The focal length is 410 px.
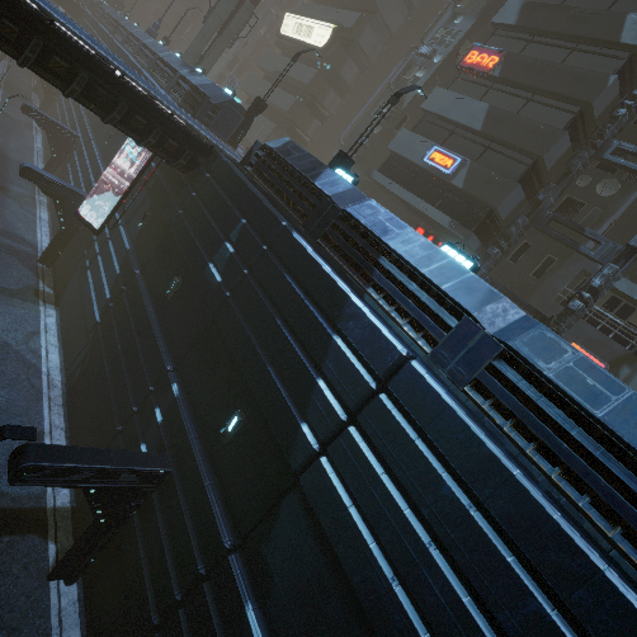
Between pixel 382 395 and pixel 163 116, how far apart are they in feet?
43.1

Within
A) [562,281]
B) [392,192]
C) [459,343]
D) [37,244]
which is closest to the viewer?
[459,343]

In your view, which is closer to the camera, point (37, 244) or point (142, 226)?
point (142, 226)

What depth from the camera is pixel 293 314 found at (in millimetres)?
10568

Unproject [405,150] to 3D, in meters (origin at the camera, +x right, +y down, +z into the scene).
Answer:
(5.15, -9.90, 23.25)

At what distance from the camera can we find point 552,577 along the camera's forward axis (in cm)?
563

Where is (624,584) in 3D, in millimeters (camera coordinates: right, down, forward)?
(4001, 3453, 5197)

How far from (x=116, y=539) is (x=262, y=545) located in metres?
5.92

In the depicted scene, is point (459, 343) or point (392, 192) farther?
point (392, 192)

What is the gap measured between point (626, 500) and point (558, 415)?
55.5 inches

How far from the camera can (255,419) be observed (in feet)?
34.5

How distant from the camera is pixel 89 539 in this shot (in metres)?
12.0

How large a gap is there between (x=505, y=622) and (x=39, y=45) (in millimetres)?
17978

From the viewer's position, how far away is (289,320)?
1058 cm

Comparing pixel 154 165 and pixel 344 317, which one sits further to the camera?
pixel 154 165

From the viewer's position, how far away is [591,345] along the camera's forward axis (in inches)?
666

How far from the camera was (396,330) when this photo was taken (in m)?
8.97

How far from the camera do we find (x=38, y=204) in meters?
29.5

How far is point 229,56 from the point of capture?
56.2 meters

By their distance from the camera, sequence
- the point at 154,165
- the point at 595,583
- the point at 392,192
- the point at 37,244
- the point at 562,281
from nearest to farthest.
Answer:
the point at 595,583 → the point at 562,281 → the point at 154,165 → the point at 392,192 → the point at 37,244

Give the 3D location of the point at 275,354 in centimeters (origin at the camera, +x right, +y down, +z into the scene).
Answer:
(-105, 91, 1050)

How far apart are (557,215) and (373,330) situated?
1402 centimetres

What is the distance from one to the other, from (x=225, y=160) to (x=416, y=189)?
36.9 feet
